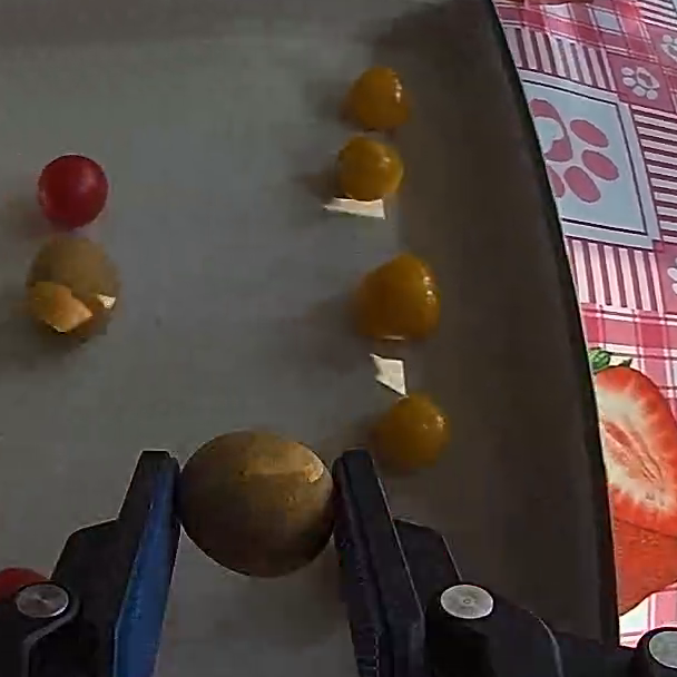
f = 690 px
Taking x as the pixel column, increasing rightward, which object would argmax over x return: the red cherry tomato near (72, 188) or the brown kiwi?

the brown kiwi

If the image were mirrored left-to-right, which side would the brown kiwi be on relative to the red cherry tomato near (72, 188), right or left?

left

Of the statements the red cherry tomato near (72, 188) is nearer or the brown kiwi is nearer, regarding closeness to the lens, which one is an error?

the red cherry tomato is nearer

